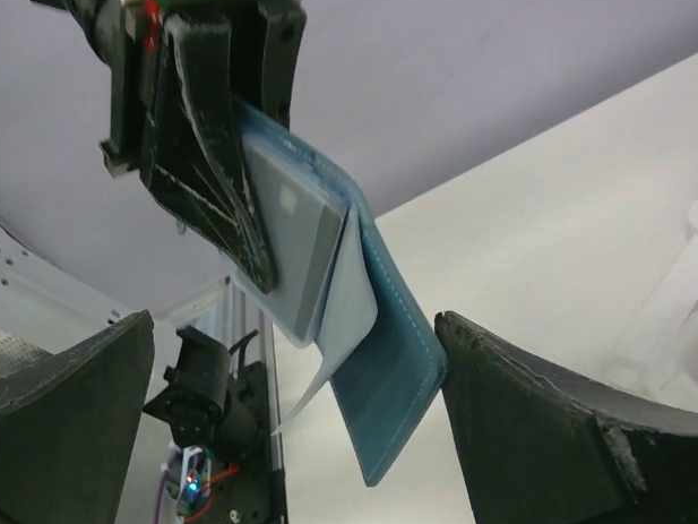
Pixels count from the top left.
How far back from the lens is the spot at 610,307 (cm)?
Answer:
Roughly 45.5 centimetres.
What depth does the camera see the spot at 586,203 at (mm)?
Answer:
Roughly 554 millimetres.
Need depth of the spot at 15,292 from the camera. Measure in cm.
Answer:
Roughly 34.4 centimetres.
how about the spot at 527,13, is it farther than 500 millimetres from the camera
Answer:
Yep.
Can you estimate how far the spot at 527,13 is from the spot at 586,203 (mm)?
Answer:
Roughly 252 millimetres.
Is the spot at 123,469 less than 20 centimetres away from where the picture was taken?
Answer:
Yep.
